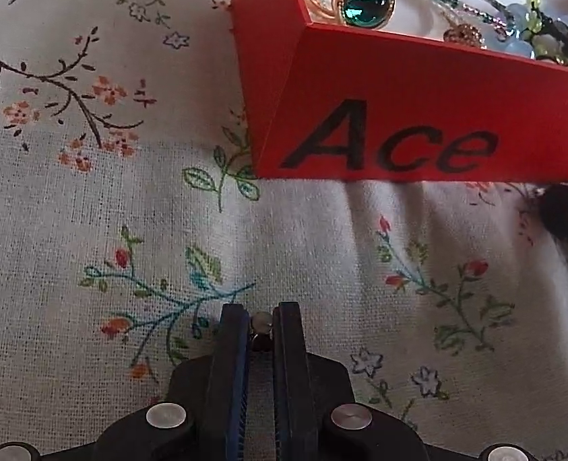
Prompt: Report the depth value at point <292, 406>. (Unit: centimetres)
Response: Close to 8.2 cm.

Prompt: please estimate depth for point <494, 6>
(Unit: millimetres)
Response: I'd estimate 168 mm.

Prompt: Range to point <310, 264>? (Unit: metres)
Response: 0.138 m from the camera.

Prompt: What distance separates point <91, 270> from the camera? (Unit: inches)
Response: Depth: 4.6 in.

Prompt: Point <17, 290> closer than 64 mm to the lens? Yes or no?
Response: no

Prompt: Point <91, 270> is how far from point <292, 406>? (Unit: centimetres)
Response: I'd say 6.4 cm.

